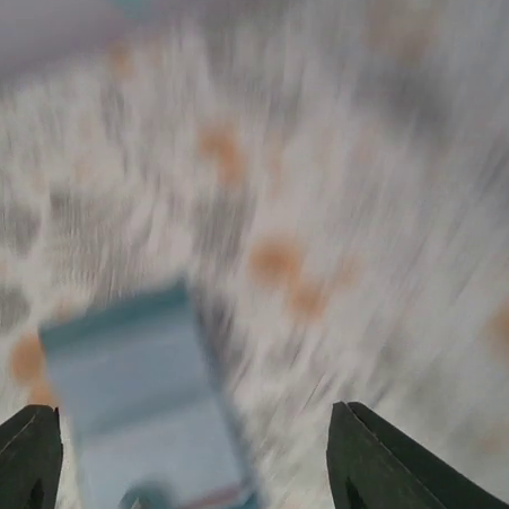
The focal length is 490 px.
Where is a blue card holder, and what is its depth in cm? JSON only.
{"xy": [132, 378], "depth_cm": 33.1}
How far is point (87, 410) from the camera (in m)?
0.333
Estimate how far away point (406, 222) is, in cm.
38.3
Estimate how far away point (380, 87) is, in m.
0.477
